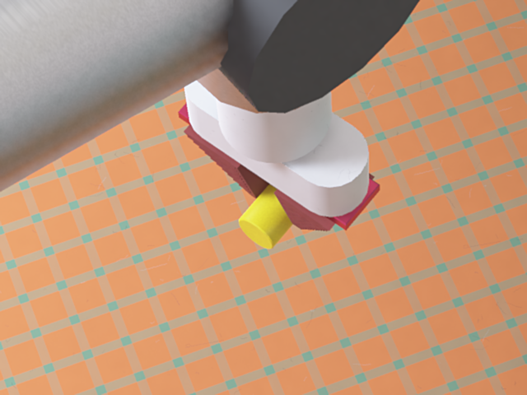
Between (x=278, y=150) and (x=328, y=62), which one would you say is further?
(x=278, y=150)

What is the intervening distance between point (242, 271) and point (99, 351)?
0.285 feet

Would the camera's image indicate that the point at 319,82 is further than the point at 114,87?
Yes

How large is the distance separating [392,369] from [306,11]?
1.369 ft

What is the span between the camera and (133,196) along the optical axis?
1133mm

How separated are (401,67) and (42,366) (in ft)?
0.855

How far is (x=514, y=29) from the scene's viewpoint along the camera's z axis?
3.865 feet

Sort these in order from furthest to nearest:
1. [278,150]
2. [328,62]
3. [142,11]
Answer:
[278,150] → [328,62] → [142,11]

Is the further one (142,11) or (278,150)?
(278,150)

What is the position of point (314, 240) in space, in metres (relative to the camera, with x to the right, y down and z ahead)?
(0.027, 0.023, 1.120)

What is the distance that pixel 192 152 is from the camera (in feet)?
3.756

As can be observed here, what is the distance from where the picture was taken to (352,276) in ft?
3.643

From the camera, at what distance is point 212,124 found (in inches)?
34.33

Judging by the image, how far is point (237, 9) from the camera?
2.306 feet

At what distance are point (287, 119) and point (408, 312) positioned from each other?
0.303 meters

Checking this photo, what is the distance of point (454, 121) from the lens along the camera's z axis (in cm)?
115.2

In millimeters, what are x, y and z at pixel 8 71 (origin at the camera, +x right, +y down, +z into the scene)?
(-80, -40, 659)

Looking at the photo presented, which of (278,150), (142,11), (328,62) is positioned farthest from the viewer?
(278,150)

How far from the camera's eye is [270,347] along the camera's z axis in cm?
109.3

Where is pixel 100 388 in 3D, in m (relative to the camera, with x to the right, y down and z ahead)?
(-0.084, 0.098, 1.083)

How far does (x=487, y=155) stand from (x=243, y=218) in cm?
25.6

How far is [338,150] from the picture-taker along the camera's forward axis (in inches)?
33.66

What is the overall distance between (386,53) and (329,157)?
1.073 ft
